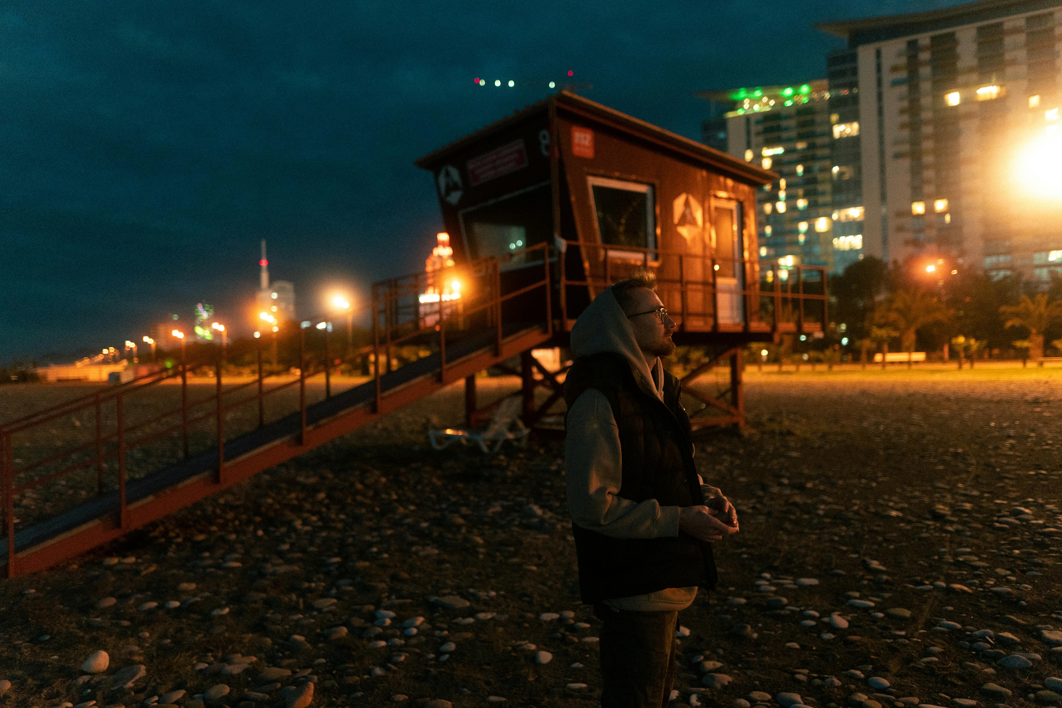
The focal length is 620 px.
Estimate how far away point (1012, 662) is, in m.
3.514
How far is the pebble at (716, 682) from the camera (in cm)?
352.1
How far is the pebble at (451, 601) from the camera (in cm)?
477.0
